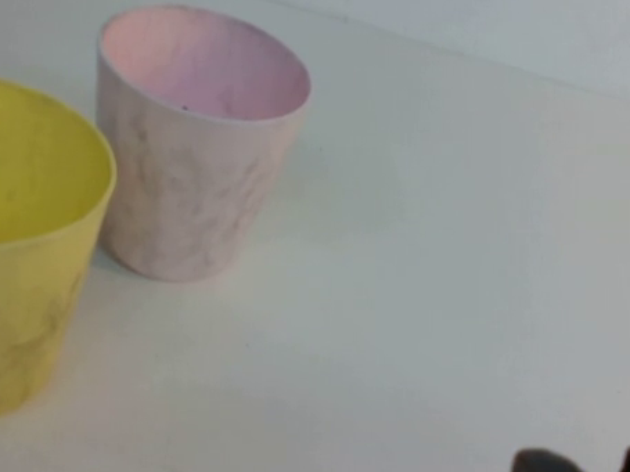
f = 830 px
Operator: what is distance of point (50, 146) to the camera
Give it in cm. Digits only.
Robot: 26.1
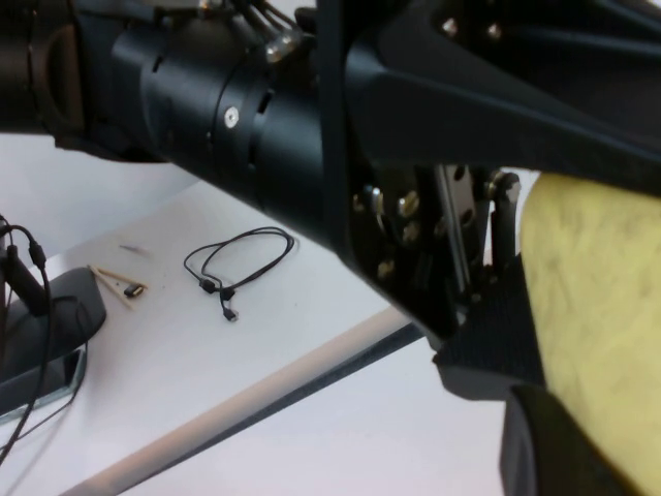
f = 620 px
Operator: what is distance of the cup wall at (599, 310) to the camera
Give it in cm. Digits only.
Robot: 9.7
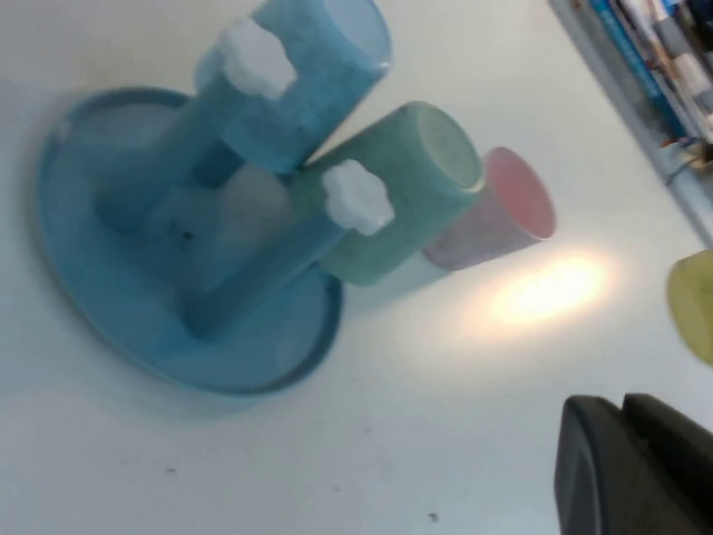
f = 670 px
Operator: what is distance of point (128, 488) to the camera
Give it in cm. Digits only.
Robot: 28.4
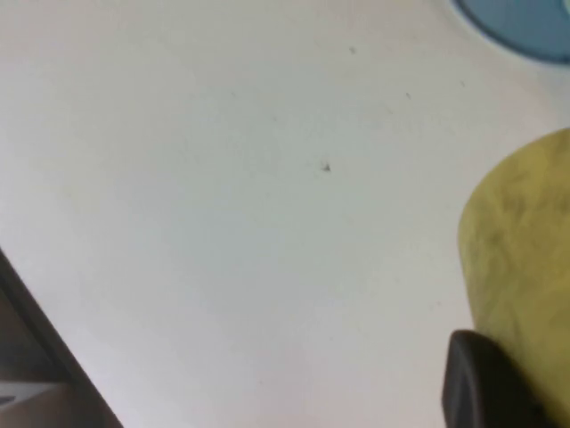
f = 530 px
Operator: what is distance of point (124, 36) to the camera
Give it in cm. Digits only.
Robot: 34.7
